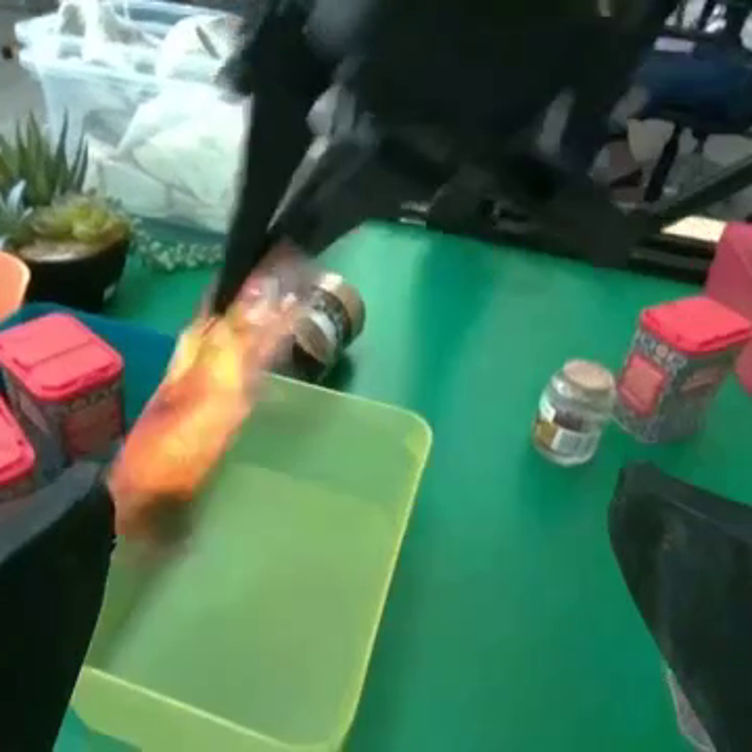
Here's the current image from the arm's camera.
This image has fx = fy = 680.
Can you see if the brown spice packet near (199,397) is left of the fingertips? Yes
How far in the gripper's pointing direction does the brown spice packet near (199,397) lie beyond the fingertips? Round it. 10 cm more.
